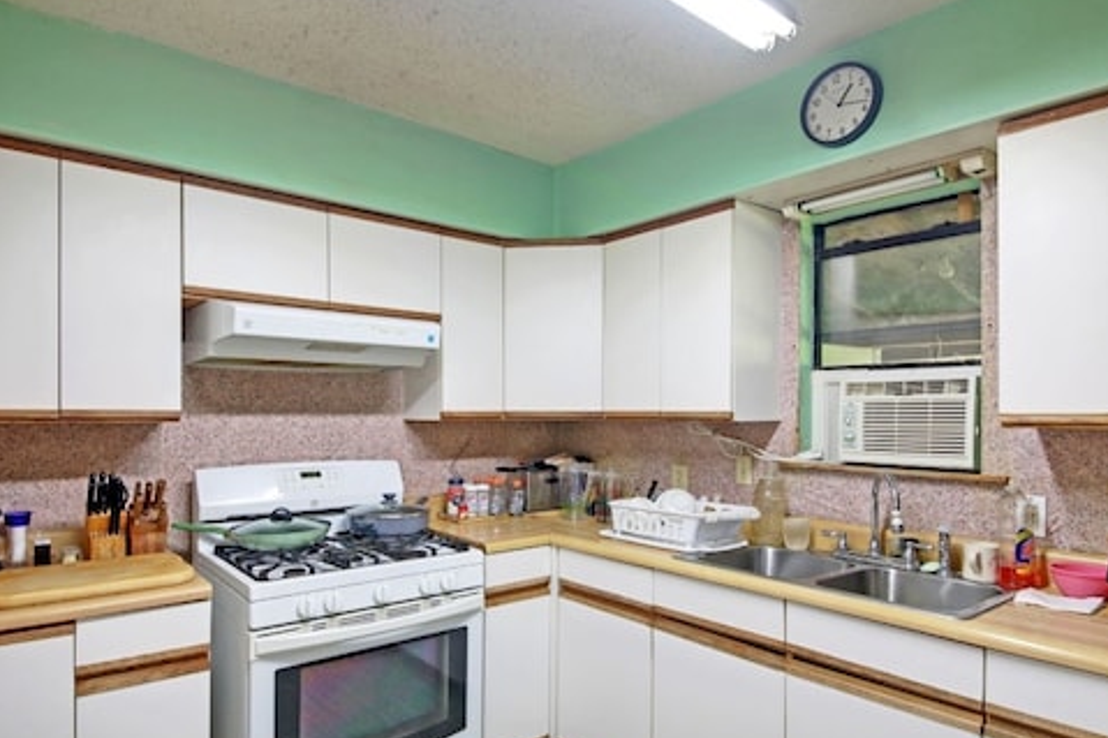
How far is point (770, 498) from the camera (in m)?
2.648
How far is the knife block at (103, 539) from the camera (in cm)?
226.8
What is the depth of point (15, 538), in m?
2.178
